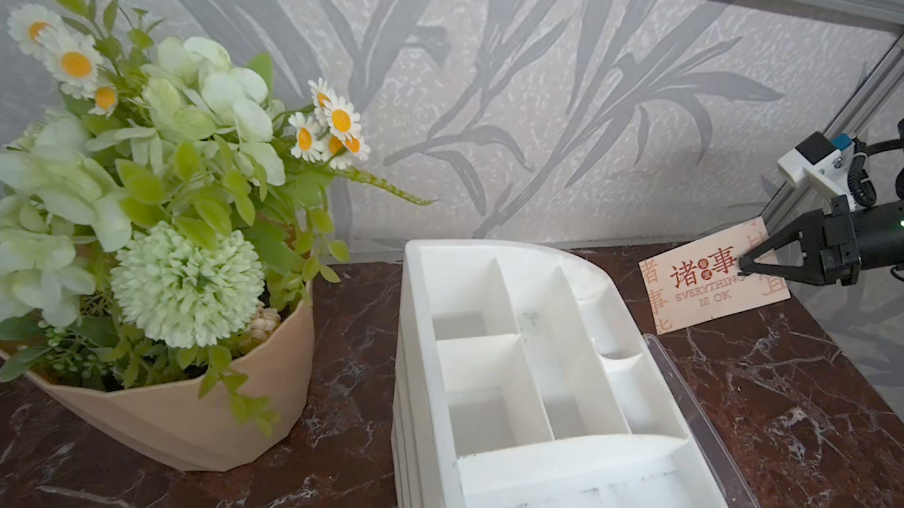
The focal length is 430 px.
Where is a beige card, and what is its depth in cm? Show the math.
Location: (699, 288)
Opposite edges: (696, 241), (724, 315)
Size in pixels = √((724 - 696)² + (315 - 241)²) = 79 px
True size ≈ 8.9 cm
Depth = focal length × true size / size in pixels = 430 × 8.9 / 79 = 48.4 cm
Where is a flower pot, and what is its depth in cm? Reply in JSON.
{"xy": [181, 429], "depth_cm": 30.9}
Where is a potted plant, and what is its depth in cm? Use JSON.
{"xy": [151, 247], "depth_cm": 20.2}
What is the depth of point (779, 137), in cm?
73.9
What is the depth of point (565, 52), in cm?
52.2
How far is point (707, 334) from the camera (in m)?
0.668
